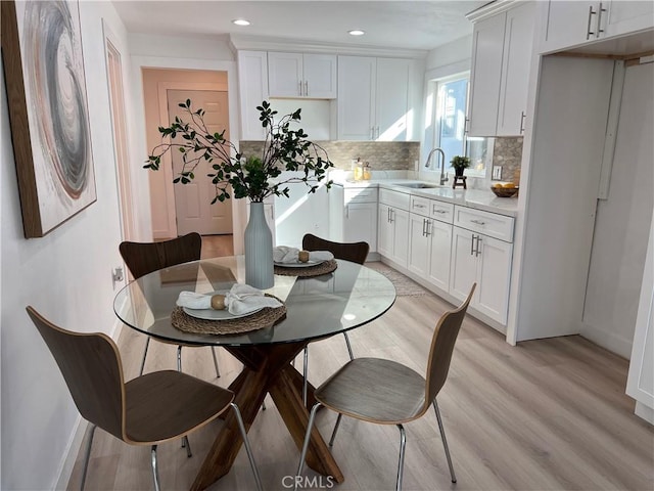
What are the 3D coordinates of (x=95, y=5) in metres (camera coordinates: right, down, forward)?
(-1.56, -1.61, 3.07)

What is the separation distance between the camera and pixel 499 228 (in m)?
3.06

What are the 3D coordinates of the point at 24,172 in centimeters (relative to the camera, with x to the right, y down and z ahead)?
(-98, -24, 148)

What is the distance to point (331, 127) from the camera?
5270 millimetres

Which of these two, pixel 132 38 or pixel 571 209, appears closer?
pixel 571 209

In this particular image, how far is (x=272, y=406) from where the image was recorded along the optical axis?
7.63 feet

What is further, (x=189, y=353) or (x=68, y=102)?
(x=189, y=353)

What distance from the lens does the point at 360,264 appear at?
2484 millimetres

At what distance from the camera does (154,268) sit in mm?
2469

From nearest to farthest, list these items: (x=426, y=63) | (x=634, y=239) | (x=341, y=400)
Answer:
(x=341, y=400)
(x=634, y=239)
(x=426, y=63)

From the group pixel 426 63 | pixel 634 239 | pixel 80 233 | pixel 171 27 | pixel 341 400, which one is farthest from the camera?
pixel 426 63

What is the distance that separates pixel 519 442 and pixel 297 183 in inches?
144

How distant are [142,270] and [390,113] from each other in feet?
12.0

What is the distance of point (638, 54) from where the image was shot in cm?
272

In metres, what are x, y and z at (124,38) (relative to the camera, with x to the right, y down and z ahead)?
(-1.97, -2.01, 4.43)

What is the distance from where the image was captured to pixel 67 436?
75.0 inches

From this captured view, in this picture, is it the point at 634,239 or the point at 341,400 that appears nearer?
the point at 341,400

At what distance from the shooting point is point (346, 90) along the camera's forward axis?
506 centimetres

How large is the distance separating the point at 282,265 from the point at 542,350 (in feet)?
6.23

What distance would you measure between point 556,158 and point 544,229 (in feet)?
1.49

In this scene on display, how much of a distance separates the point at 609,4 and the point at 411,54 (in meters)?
3.09

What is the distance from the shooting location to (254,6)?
360cm

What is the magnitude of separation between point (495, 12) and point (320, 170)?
2458mm
